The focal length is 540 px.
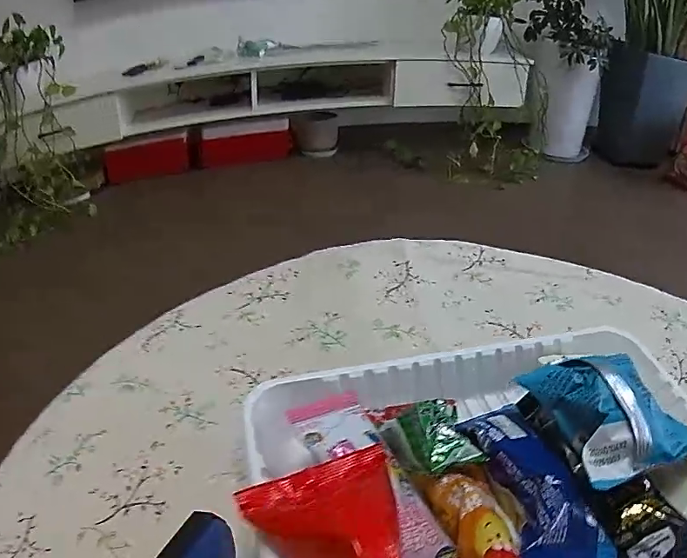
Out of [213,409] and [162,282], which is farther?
[162,282]

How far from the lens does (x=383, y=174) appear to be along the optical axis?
1931 millimetres

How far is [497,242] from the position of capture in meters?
1.519

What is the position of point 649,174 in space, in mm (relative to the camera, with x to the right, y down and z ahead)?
(1318, -515, 2085)

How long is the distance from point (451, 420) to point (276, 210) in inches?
57.71

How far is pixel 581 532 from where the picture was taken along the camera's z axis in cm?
22.4

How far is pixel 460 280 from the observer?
0.465 meters

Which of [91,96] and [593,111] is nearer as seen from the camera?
[91,96]

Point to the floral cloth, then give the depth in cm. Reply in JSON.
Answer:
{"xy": [138, 435], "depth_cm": 33.1}

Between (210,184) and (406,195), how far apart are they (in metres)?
0.713

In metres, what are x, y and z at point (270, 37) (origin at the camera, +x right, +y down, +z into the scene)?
(-0.328, -0.969, 2.003)

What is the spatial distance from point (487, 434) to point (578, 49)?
197.4 centimetres

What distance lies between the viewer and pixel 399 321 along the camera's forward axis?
16.38 inches

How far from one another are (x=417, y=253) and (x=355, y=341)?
131mm

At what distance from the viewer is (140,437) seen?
329 mm

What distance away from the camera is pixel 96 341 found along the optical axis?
3.987ft

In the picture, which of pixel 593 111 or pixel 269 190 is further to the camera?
pixel 593 111

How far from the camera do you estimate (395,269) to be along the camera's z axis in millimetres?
471
